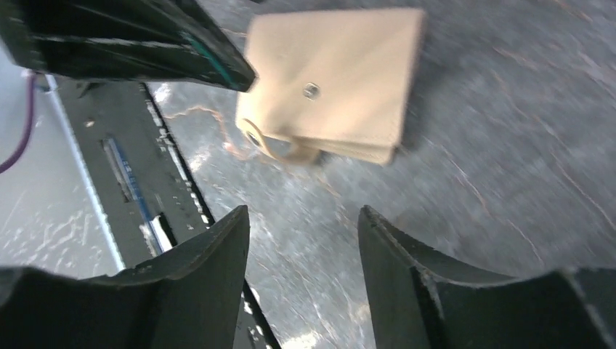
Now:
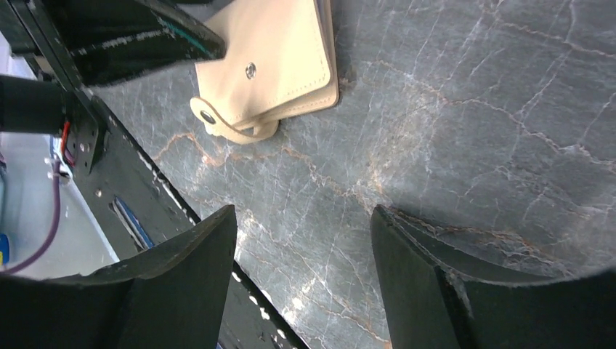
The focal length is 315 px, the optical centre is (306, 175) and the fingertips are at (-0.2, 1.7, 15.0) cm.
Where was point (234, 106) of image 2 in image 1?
[275, 116]
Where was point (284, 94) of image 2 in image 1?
[338, 132]
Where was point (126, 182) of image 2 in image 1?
[125, 125]
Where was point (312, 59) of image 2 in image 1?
[384, 116]
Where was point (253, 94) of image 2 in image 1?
[302, 115]
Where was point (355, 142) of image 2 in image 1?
[390, 205]
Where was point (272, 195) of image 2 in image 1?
[290, 212]
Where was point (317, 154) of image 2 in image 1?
[350, 198]
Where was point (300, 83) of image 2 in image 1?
[360, 130]
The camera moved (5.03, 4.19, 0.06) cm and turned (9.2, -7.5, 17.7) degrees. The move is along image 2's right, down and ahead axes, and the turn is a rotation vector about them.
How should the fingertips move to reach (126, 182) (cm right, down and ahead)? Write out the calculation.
In image 1: (125, 125)
Lens distortion: small
Corrected for the turn = (125, 125) rotated by (-9.2, 7.5, -17.7) degrees = (177, 224)
Parallax in x = 177 - 126 = 51 px
Pixels from centre = 177 - 306 = -129 px
Depth = (focal length × move right - pixels from centre × move ahead) / parallax = (315 × 5.03 - (-129) × 0.06) / 51 = (1584.45 - (-7.74)) / 51 = 1592.19 / 51 = 31.2 cm
Right of the camera = (x - centre x) × depth / focal length = (126 - 306) × 31.2 / 315 = -17.8 cm
Down from the camera = (y - centre y) × depth / focal length = (182 - 175) × 31.2 / 315 = 0.7 cm
Offset = (right, down, depth) - fingertips = (-17.8, 0.7, 31.2) - (-0.2, 1.7, 15.0) = (-17.6, -1.0, 16.2) cm
Between the fingers? no
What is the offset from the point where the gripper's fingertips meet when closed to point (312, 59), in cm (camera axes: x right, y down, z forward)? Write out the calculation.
In image 1: (384, 116)
Lens distortion: small
Corrected for the turn = (384, 116) rotated by (-9.2, 7.5, -17.7) degrees = (412, 138)
Parallax in x = 412 - 312 = 100 px
Pixels from centre = 412 - 306 = 106 px
Depth = (focal length × move right - pixels from centre × move ahead) / parallax = (315 × 5.03 - 106 × 0.06) / 100 = (1584.45 - 6.36) / 100 = 1578.09 / 100 = 15.8 cm
Right of the camera = (x - centre x) × depth / focal length = (312 - 306) × 15.8 / 315 = 0.3 cm
Down from the camera = (y - centre y) × depth / focal length = (59 - 175) × 15.8 / 315 = -5.8 cm
Offset = (right, down, depth) - fingertips = (0.3, -5.8, 15.8) - (-0.2, 1.7, 15.0) = (0.5, -7.5, 0.8) cm
Between the fingers? no
